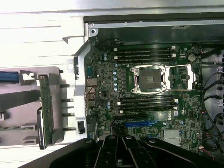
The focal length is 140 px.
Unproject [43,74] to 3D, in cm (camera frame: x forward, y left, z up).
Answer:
(32.6, 16.3, 2.8)

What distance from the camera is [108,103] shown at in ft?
1.149

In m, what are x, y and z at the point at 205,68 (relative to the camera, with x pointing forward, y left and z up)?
(0.376, -0.258, 0.048)

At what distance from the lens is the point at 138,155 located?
3.19 inches

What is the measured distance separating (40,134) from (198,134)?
0.398 m

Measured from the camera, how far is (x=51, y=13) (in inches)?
14.31

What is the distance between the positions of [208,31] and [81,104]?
0.277 m

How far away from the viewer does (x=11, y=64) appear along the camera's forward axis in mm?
367

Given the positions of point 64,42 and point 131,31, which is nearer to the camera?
point 131,31

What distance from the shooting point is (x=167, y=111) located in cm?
36.6

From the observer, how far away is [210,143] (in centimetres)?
36.9

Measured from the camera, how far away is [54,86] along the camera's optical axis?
369 millimetres

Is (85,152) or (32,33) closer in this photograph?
(85,152)

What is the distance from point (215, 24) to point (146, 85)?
7.43 inches

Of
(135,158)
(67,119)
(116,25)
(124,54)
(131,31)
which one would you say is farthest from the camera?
(67,119)

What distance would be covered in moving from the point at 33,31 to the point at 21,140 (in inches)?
11.63

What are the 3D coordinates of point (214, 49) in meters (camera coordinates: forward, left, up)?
(0.374, -0.283, 0.098)

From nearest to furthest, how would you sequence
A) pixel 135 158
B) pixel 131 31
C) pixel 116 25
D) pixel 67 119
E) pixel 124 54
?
1. pixel 135 158
2. pixel 116 25
3. pixel 131 31
4. pixel 124 54
5. pixel 67 119

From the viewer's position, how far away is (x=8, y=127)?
0.360m

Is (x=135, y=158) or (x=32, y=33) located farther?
(x=32, y=33)

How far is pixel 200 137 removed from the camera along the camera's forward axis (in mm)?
366

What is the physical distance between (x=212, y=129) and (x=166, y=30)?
0.982ft

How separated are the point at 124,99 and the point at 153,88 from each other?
82 mm
